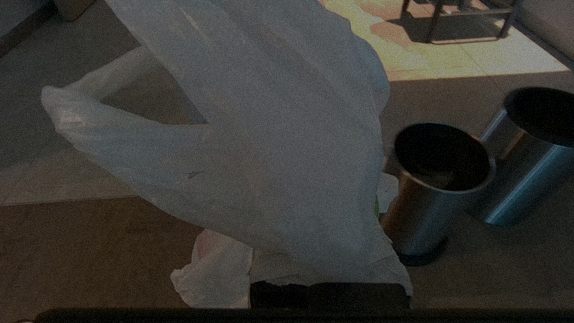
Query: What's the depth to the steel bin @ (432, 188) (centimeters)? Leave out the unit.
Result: 52.9
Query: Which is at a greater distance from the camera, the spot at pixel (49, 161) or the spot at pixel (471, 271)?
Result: spot at pixel (49, 161)
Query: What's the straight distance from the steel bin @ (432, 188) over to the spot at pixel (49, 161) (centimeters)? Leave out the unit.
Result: 123.9
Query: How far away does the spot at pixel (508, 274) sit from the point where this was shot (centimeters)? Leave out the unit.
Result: 72.6
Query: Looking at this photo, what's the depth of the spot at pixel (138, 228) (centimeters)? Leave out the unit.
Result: 85.0
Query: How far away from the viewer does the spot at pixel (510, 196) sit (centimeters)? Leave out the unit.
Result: 72.8
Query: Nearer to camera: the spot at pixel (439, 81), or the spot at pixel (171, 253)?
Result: spot at pixel (171, 253)
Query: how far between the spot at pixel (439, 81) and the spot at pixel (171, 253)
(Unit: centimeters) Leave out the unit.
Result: 125.6
